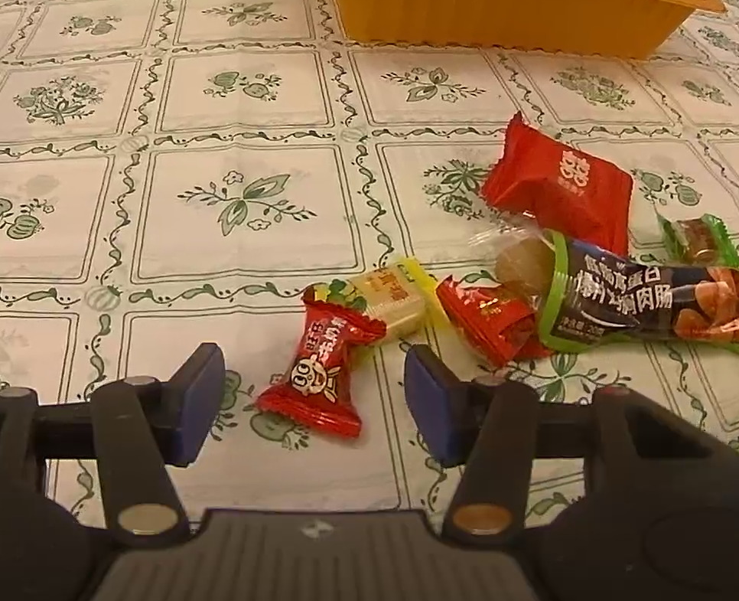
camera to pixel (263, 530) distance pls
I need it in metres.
Approx. 0.062m
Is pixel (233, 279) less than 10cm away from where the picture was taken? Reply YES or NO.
NO
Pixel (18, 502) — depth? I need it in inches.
Approx. 2.3in
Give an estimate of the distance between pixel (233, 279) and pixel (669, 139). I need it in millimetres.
Approx. 247mm
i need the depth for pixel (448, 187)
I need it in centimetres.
Approx. 24.0cm
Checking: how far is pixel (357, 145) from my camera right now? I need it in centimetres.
Approx. 25.1cm
